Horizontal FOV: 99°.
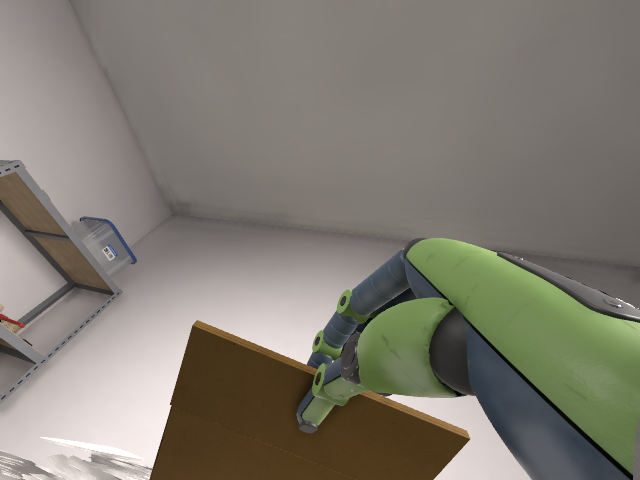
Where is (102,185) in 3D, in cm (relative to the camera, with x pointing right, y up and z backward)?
(-167.7, 42.0, -212.0)

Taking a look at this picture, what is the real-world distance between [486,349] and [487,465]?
1445 mm

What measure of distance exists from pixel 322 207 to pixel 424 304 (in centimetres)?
214.2

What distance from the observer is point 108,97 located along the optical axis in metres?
2.087

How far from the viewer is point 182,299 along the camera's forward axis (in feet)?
6.123

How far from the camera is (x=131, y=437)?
123.6 cm

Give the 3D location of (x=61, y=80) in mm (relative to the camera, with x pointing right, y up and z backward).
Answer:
(-1693, 1045, -1801)

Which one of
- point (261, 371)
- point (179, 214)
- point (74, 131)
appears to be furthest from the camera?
point (179, 214)

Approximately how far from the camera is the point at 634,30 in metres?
1.171

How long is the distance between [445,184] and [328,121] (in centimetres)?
86.8

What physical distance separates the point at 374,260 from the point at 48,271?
2238 mm

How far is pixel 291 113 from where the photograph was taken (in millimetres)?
1815

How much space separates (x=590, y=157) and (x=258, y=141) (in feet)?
6.573

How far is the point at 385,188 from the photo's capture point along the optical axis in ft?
6.387

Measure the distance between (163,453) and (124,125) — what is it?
2.730 metres

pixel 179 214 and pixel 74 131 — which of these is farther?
pixel 179 214

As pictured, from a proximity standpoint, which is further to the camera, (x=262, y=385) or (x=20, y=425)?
(x=20, y=425)

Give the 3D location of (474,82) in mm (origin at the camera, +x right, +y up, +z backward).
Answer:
(807, 823, -1436)

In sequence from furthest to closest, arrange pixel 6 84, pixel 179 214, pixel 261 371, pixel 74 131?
pixel 179 214 > pixel 74 131 > pixel 6 84 > pixel 261 371

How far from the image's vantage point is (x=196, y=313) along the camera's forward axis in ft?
5.780

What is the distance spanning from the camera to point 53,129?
1.791 meters

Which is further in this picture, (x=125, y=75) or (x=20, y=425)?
(x=125, y=75)

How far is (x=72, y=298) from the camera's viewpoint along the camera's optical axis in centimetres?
196.0
